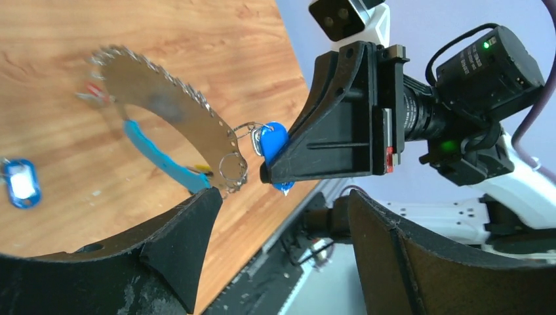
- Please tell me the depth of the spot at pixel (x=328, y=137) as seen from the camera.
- About 20.9 cm from the camera.
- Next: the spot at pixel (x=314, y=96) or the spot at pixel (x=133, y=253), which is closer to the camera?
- The spot at pixel (x=133, y=253) is in front.
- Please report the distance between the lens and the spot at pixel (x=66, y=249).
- Roughly 28.9 cm from the viewpoint.
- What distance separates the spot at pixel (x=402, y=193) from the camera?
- It's roughly 83.4 cm from the lens.
